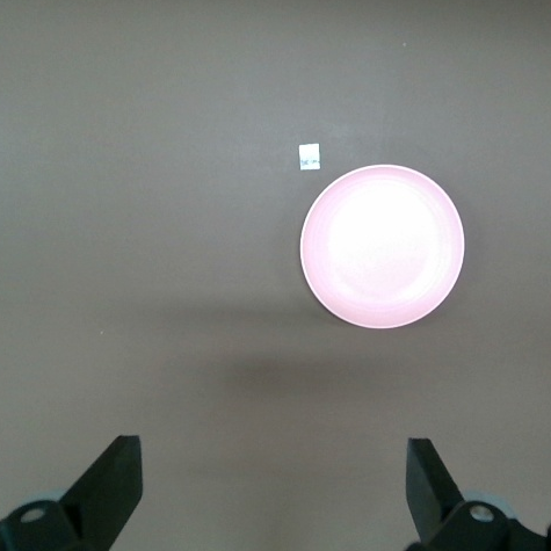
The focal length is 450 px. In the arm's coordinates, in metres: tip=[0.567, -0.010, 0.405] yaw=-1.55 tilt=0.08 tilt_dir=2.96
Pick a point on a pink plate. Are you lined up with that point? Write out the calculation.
Pink plate: pixel (382, 238)
Where the gripper would land: (300, 274)
Gap right in the image ≈ 0.102 m
Gap up in the image ≈ 0.045 m
Image right, in the arm's axes = (cos(yaw), sin(yaw)) = (cos(-1.55), sin(-1.55)) = (0.021, -1.000)
Image up, in the arm's axes = (-sin(yaw), cos(yaw)) = (1.000, 0.021)
Move = gap right × image right + gap up × image up = 0.102 × (0.021, -1.000) + 0.045 × (1.000, 0.021) = (0.047, -0.101) m
Target = tip + move = (0.567, -0.010) + (0.047, -0.101) = (0.614, -0.111) m
Length of the move = √(0.047² + (-0.101)²) = 0.111 m
Lined up (within 0.02 m)? 0.111 ≥ 0.02, so no
